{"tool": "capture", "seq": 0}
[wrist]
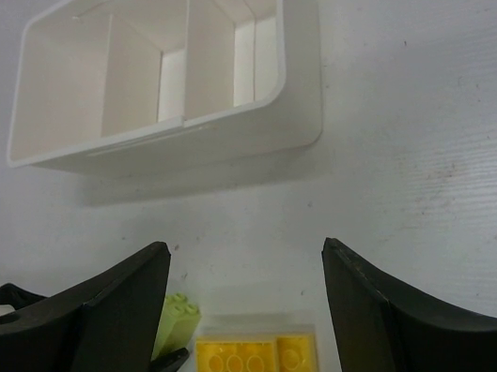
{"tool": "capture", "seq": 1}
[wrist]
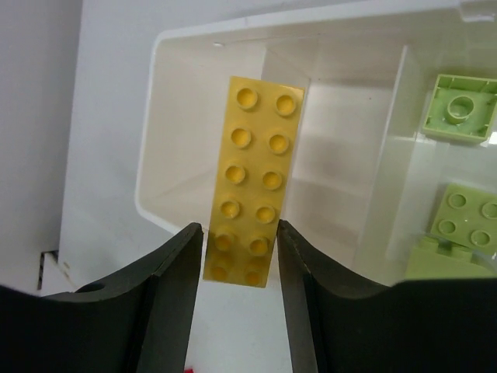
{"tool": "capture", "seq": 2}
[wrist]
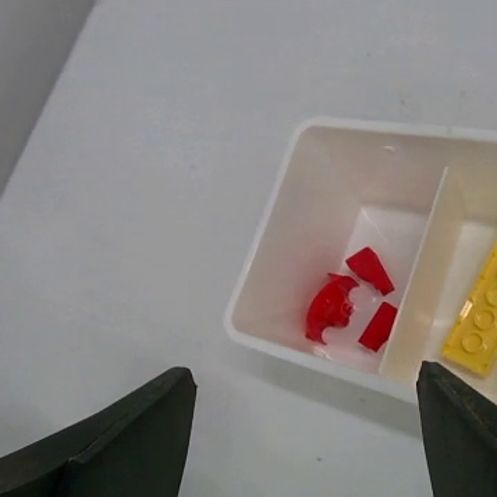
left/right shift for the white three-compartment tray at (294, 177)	Left: 0.012 metres.
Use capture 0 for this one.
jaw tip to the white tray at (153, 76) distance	0.262 metres.
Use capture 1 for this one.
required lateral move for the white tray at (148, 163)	Left.
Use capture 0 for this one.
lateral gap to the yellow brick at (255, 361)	Right: 0.003 metres.
